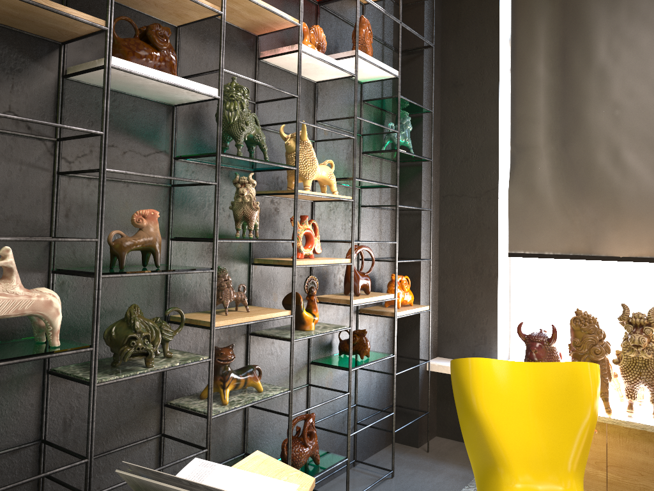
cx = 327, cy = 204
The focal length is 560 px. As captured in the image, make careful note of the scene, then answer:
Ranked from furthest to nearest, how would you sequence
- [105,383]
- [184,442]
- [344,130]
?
[344,130], [184,442], [105,383]

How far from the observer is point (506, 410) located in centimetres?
245

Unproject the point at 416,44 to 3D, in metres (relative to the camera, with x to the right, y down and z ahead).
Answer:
(0.64, -1.13, 4.00)

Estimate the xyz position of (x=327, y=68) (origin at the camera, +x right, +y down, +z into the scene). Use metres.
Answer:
(0.00, -0.71, 2.94)

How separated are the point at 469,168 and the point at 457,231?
1.51 ft

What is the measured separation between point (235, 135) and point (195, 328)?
33.4 inches

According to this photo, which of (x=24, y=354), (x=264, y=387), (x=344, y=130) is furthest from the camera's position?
(x=344, y=130)

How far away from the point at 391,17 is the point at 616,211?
1805mm

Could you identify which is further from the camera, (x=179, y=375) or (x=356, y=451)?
(x=356, y=451)

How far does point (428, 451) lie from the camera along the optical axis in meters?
3.73

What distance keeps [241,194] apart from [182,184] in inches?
9.4

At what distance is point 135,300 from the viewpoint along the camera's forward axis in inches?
86.4

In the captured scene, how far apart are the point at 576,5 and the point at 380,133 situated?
1546 mm

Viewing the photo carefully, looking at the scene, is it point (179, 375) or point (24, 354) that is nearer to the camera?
point (24, 354)

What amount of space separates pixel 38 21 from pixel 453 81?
3015mm

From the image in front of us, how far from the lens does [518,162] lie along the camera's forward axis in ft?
12.6

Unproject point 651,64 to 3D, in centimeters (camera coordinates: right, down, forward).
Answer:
(196, -84, 341)

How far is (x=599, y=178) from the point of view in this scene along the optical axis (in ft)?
11.5

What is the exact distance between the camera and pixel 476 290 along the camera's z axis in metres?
3.94

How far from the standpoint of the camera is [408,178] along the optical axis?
3971mm

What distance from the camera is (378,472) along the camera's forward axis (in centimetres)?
341

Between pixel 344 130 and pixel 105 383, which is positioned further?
pixel 344 130

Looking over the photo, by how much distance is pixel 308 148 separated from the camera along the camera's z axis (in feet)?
9.10
